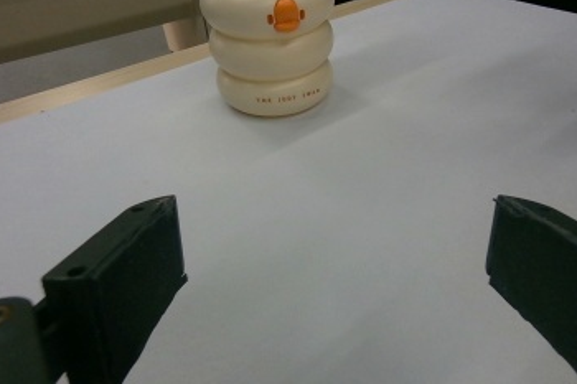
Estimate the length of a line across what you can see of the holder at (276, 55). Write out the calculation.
Actual size ~ 9.6 cm
Opposite edges: (210, 52), (330, 52)
Size in the image = 330 - 210 = 120 px
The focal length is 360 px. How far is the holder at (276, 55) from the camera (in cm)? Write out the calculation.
Distance from the camera = focal length * actual size / size in the image = 360 * 9.6 / 120 = 28.8 cm
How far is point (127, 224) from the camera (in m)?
0.08
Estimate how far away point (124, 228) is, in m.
0.08
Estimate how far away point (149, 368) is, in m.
0.16
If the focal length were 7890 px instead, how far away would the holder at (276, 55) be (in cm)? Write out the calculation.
Distance from the camera = focal length * actual size / size in the image = 7890 * 9.6 / 120 = 631.2 cm
